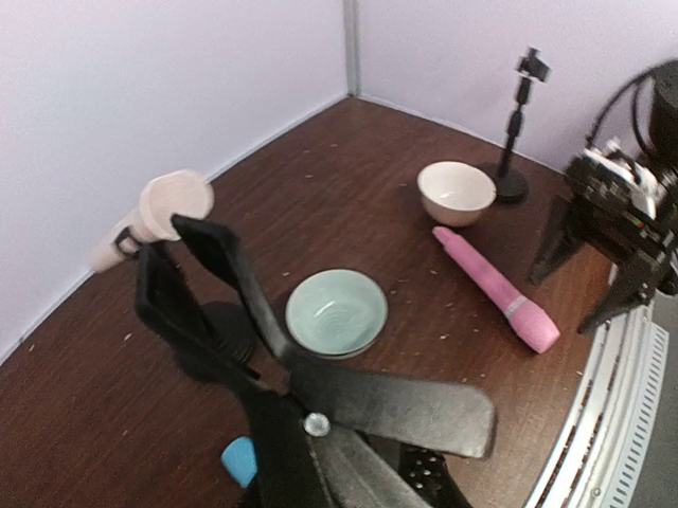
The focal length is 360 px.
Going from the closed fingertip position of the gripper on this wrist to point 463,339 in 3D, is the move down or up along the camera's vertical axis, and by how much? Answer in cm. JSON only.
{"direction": "down", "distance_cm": 3.9}

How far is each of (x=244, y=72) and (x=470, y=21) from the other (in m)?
0.481

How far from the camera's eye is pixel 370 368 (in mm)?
402

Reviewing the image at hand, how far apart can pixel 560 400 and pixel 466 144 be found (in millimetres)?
537

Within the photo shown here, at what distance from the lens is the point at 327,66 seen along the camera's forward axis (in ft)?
2.584

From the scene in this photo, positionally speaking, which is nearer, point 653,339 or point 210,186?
point 653,339

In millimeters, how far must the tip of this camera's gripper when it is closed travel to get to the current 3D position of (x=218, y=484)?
322

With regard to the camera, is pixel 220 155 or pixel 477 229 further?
pixel 220 155

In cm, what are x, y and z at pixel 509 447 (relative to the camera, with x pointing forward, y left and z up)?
(32.9, -17.7, -20.0)

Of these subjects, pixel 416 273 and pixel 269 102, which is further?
pixel 269 102

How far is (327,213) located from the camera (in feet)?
1.878

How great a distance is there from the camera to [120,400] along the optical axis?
1.231 ft

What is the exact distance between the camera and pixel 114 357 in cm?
41.5

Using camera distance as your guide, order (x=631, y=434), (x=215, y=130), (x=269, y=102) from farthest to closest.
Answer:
(x=269, y=102) > (x=215, y=130) > (x=631, y=434)

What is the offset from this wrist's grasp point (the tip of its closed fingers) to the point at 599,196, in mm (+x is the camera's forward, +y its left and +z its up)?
(78, -146, 93)

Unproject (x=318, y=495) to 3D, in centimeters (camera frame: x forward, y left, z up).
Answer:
(5.6, 0.5, -4.3)

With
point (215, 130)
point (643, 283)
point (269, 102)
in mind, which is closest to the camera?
point (643, 283)

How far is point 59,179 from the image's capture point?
0.425 meters

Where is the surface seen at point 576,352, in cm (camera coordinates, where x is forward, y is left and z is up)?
(39.0, -29.9, -11.5)

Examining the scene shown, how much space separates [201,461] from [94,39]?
0.598 m

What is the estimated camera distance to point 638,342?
38.4 centimetres

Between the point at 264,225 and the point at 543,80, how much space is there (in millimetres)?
503

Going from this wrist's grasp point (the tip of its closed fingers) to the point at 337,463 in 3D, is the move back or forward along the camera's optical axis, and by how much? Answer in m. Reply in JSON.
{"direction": "back", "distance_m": 0.030}

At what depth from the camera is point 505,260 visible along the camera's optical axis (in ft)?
1.616

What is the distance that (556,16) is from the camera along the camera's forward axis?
0.478 meters

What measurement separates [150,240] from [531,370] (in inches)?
16.83

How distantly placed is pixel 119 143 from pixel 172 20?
226 millimetres
